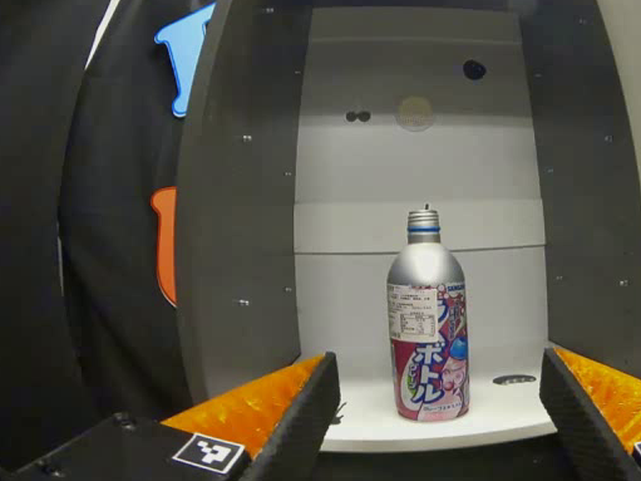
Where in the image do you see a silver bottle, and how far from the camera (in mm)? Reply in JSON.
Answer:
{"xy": [428, 324], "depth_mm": 276}

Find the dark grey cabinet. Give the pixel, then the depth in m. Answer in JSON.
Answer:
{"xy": [237, 163], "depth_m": 0.339}

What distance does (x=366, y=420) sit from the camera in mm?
301

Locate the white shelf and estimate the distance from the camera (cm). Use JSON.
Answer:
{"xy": [371, 427], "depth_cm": 28.5}

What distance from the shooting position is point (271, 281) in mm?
432

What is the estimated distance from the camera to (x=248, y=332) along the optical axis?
35.4 centimetres

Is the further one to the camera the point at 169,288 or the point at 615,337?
the point at 169,288

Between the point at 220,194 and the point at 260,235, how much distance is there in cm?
10.1

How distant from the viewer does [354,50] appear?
546 mm

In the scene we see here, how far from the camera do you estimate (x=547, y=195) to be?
45.6 centimetres

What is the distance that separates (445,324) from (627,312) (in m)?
0.176

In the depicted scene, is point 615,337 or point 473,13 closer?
point 615,337

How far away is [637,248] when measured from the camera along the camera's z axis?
0.256 meters

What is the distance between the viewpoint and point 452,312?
10.85 inches

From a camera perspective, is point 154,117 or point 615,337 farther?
point 154,117

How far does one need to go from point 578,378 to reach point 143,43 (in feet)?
3.582

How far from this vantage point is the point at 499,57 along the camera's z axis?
1.657ft

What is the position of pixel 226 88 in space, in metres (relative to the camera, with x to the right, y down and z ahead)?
(-0.083, -0.132, 0.298)

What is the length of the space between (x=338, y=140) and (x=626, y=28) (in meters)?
0.394

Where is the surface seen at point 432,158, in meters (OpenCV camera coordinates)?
(0.148, -0.124, 0.512)
